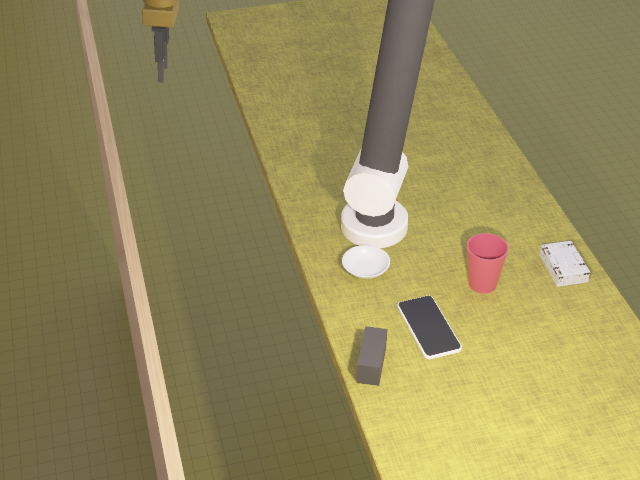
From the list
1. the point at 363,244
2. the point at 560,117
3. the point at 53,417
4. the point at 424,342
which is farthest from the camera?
the point at 560,117

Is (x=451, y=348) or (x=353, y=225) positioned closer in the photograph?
(x=451, y=348)

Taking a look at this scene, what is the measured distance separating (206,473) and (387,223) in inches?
41.21

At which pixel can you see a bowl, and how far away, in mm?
(366, 261), 2055 mm

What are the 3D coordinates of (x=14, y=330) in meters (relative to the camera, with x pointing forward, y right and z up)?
(3.196, -0.913, -0.270)

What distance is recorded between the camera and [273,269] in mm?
3402

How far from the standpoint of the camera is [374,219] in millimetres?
2073

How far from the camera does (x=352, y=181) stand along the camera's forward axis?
6.585 ft

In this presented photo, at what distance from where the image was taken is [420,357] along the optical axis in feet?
6.131

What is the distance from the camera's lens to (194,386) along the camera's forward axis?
9.929 ft

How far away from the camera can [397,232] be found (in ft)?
6.819

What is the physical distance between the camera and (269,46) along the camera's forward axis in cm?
267.8

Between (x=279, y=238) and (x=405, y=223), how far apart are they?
1453mm

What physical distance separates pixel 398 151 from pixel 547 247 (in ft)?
1.144

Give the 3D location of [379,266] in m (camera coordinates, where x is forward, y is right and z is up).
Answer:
(2.043, 0.114, -0.051)

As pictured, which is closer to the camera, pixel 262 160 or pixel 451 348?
pixel 451 348

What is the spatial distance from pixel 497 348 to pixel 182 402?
4.347 ft

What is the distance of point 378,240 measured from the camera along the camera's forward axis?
207.1 centimetres

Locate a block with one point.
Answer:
(372, 356)
